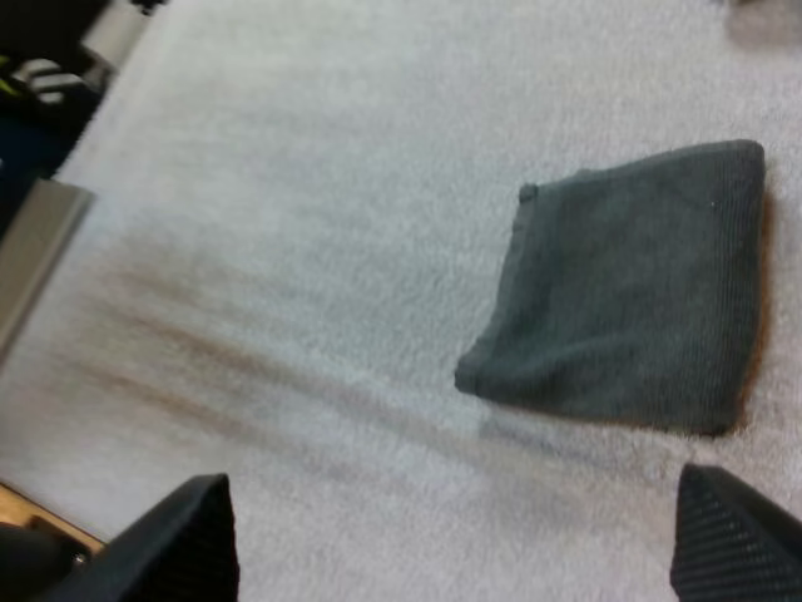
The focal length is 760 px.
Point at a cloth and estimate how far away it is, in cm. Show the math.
Position in the image: (628, 312)
Edge pixels: (505, 260), (760, 292)
Apparent span = √((760 − 505)² + (292 − 260)²) = 257 px
Real span ≈ 14.4 cm
Distance = focal length × real span / apparent span = 760 × 14.4 / 257 = 42.6 cm
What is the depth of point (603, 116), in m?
0.486
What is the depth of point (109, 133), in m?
0.731
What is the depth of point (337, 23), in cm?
64.4
